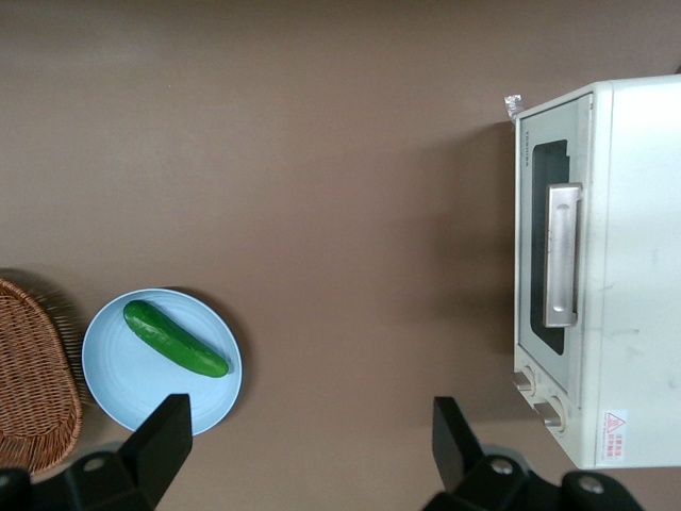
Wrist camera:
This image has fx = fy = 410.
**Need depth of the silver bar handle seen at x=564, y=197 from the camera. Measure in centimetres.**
Around 36.3cm.

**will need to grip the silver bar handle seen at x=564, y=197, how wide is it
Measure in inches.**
Around 1.0in.

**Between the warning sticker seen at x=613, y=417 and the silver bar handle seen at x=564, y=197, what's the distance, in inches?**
Around 8.3in.

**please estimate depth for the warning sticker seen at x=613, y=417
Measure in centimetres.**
Around 37.9cm.

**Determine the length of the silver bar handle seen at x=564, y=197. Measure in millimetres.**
Around 133mm.

